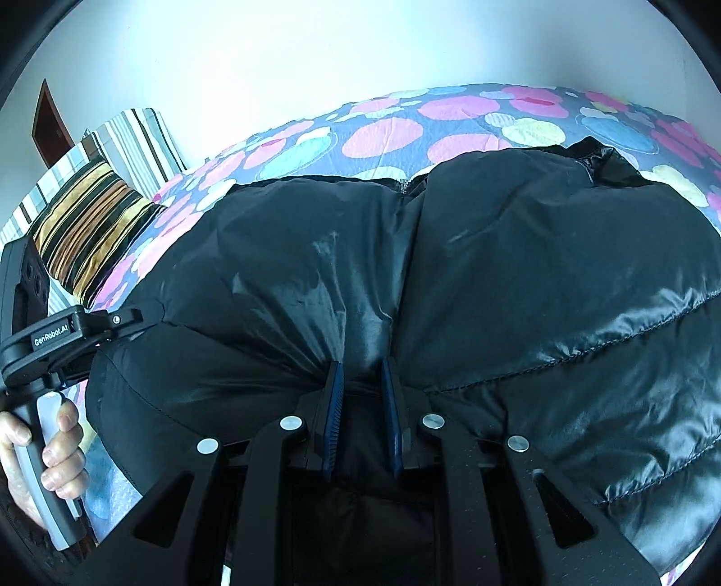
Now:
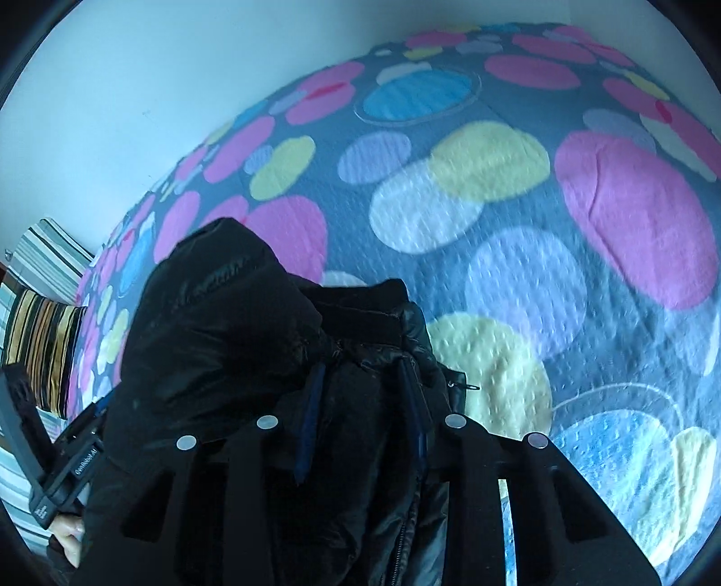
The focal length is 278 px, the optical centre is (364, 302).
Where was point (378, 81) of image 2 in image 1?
[582, 113]
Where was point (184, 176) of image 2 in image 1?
[372, 110]
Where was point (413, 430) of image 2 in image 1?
on the gripper
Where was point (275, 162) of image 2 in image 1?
[525, 127]
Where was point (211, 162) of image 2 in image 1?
[418, 107]
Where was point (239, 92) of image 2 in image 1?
[435, 69]
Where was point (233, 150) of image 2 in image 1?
[451, 106]
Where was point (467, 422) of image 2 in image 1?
on the gripper
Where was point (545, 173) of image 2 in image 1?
[706, 204]
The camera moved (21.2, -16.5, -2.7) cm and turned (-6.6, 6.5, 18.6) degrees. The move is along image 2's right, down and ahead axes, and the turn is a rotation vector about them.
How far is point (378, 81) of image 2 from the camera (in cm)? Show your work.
Same point in image 1: (582, 113)
Lens distortion: too large to triangulate
Estimated depth ≈ 30.6 cm
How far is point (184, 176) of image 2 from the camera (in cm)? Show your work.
Same point in image 1: (372, 110)
Lens distortion: too large to triangulate
Estimated depth ≈ 45.8 cm
